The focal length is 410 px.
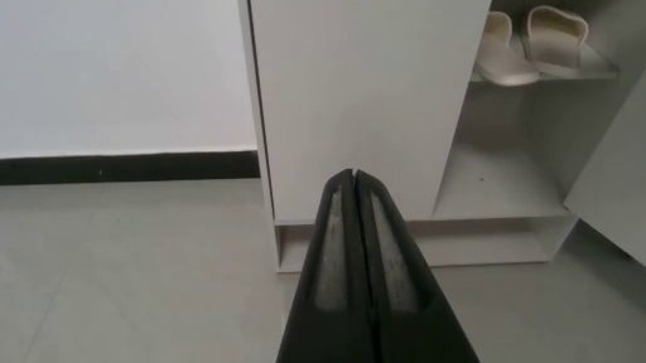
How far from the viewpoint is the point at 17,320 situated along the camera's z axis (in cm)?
75.2

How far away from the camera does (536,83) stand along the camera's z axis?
875mm

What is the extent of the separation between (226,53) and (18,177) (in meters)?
0.613

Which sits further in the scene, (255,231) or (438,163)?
(255,231)

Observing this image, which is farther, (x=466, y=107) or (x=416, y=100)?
(x=466, y=107)

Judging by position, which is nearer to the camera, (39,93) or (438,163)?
(438,163)

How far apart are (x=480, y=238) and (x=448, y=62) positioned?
1.581 feet

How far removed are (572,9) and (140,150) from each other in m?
0.928

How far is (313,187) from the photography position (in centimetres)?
65.4

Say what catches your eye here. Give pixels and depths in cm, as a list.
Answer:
- white slippers (533, 39): 68.3 cm

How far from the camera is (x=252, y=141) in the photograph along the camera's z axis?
960 millimetres

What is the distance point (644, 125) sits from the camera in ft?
1.980

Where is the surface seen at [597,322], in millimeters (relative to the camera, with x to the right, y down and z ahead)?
(521, 268, 773)

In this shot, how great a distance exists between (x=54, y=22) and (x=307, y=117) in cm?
55.0

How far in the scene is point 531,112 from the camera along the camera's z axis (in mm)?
902

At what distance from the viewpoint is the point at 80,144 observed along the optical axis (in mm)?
940

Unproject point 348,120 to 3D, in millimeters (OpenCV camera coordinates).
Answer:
(34, -84, 575)

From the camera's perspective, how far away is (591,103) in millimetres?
710
